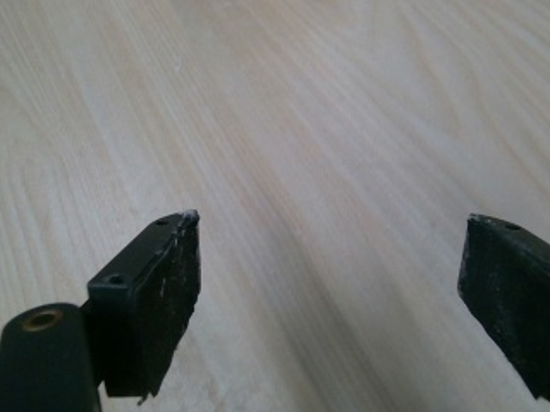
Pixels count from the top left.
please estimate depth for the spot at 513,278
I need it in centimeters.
7.5
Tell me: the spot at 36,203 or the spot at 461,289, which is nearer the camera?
spot at 461,289
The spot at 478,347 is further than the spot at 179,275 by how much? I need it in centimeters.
4.5
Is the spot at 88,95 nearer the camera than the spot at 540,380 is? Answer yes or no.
No.
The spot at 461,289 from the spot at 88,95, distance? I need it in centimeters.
18.3
